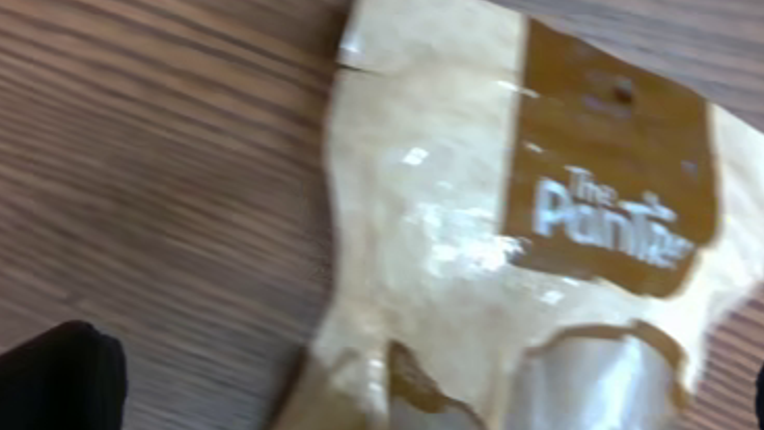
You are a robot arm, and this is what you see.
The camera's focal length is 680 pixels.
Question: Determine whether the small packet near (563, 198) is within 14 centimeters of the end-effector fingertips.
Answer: Yep

